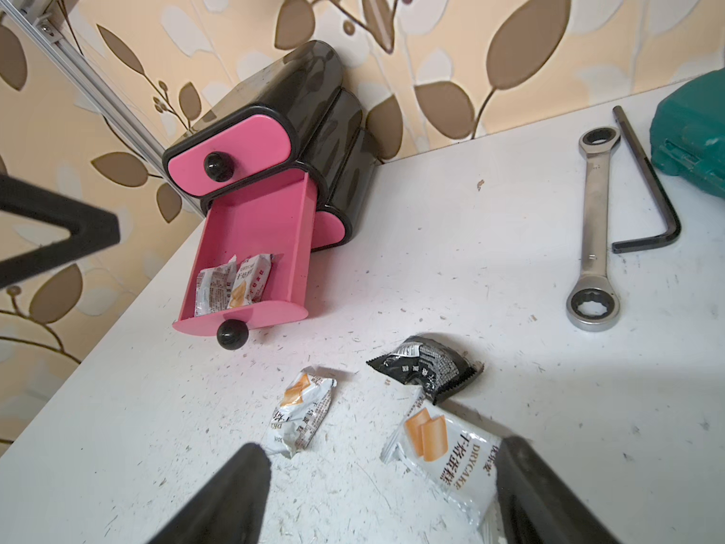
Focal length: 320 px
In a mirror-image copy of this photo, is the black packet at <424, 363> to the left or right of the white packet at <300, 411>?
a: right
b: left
b
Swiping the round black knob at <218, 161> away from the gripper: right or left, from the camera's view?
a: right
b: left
b
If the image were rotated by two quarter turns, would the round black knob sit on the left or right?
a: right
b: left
a
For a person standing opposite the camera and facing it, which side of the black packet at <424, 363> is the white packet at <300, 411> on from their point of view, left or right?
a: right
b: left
a
